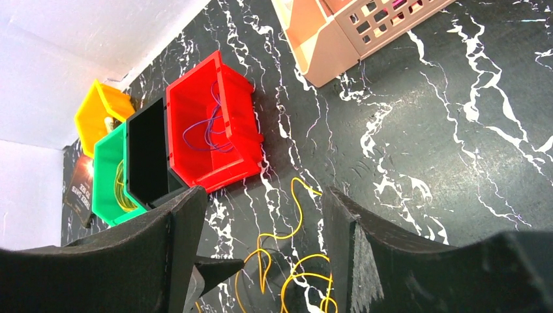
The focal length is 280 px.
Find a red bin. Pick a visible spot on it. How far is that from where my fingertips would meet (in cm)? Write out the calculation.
Where the fingertips would meet: at (262, 192), depth ≈ 14.9 cm
Red bin: at (216, 156), depth ≈ 47.0 cm
Ahead = object depth - fingertip depth = 47.0 - 14.9 = 32.1 cm
Right of the fingertips ≈ -9.3 cm
Down from the fingertips ≈ -2.2 cm
Total distance = √(ahead² + right² + down²) = √(32.1² + (-9.3)² + (-2.2)²) = 33.5 cm
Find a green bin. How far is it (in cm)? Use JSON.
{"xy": [110, 151], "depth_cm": 58.4}
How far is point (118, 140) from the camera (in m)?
0.557
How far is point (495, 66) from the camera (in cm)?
27.3
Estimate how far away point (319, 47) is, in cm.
31.9
